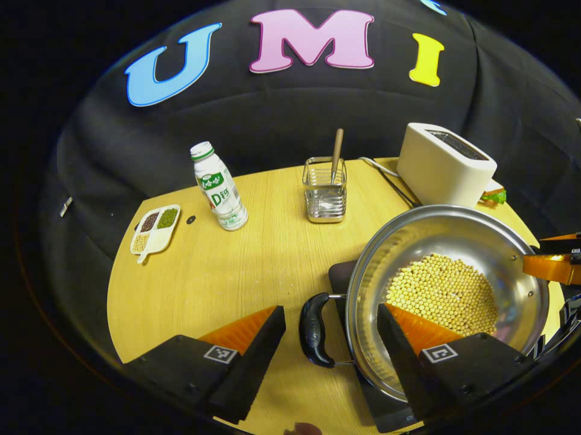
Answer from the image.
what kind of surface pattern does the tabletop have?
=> The tabletop has a light wood-grain pattern.
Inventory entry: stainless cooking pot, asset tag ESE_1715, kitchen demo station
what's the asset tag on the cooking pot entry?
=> The asset tag is ESE_1715.
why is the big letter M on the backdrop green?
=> The M isn't green, it's pink.
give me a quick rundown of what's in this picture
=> A wooden table holds a metal pot of small yellowish beans, a white bottle, a small divided tray, a wire basket and a white toaster-like appliance, with colorful letters on a dark cloth behind and black and orange gripper fingers in front.
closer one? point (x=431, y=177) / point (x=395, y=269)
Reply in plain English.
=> It's point (x=395, y=269).
